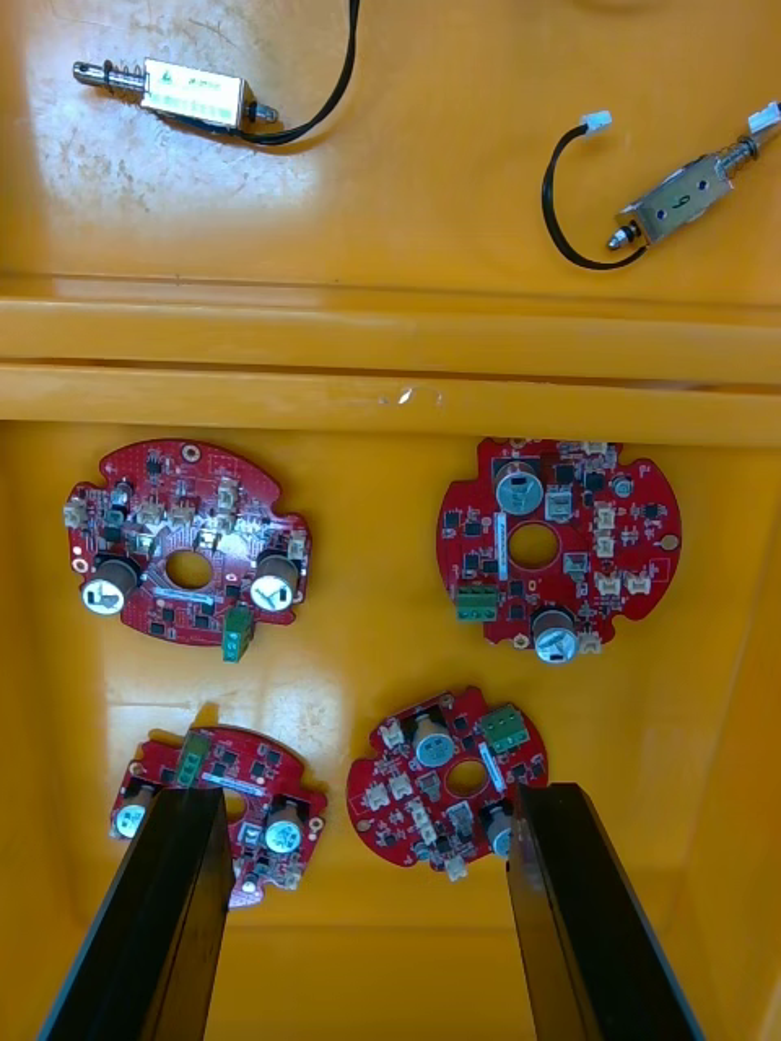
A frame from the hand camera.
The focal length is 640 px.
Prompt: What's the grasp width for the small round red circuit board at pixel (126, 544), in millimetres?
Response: 91 millimetres

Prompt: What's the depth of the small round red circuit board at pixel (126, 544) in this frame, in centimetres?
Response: 24.1 centimetres

